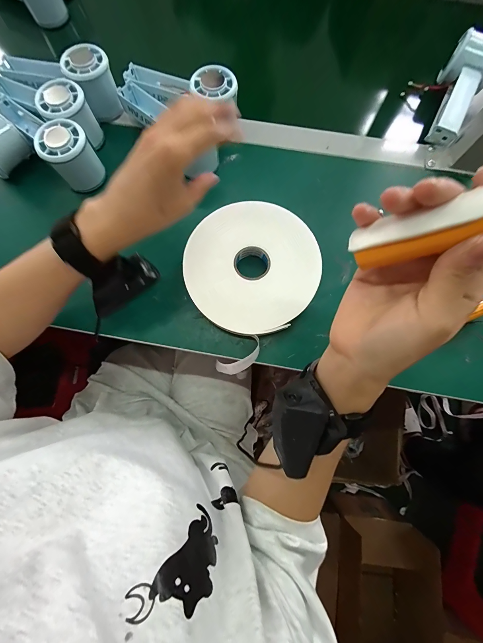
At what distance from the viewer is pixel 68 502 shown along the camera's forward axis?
193 millimetres

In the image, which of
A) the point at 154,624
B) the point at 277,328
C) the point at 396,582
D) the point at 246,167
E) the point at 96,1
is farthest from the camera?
the point at 396,582

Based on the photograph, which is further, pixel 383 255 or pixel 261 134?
pixel 261 134

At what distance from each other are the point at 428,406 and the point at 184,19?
1.408m

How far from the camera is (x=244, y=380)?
0.468 m

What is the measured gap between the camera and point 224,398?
458 mm

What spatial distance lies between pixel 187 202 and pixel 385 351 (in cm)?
19.9

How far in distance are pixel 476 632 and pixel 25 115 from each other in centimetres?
148.6

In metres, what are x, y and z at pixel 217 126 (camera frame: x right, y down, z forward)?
(-0.019, -0.155, 0.210)

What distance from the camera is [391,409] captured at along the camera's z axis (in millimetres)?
816

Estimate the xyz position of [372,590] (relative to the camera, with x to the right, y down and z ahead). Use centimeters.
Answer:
(38.9, 79.8, 78.3)

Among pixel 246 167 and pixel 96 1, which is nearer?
pixel 246 167

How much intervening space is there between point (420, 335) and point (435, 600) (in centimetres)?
95.6

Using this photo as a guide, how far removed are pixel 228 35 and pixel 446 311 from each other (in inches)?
41.13

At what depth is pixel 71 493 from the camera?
0.648 feet

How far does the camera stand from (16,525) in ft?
0.554

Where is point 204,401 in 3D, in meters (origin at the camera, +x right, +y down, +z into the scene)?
(-0.063, 0.137, 0.455)

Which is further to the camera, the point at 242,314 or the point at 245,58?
the point at 245,58

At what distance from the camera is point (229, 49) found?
2.662 ft

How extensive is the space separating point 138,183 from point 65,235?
0.242 ft

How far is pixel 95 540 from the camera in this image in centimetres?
18.2

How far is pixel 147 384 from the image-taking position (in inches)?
18.40

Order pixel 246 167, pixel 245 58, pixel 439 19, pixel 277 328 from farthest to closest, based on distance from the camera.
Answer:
pixel 245 58, pixel 439 19, pixel 246 167, pixel 277 328
